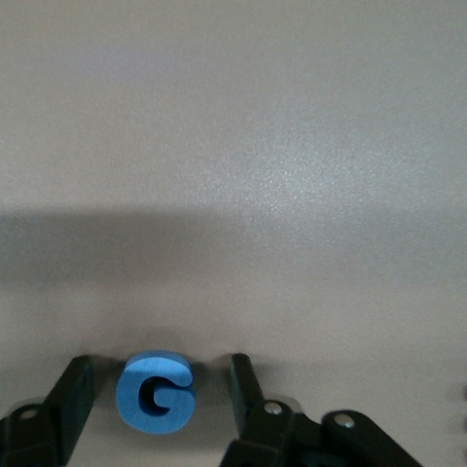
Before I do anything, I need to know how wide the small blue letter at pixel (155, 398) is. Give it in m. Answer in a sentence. To grasp the small blue letter at pixel (155, 398), the gripper must open about 0.03 meters.
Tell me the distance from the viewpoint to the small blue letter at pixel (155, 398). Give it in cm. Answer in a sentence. The small blue letter at pixel (155, 398) lies at roughly 15 centimeters from the camera.
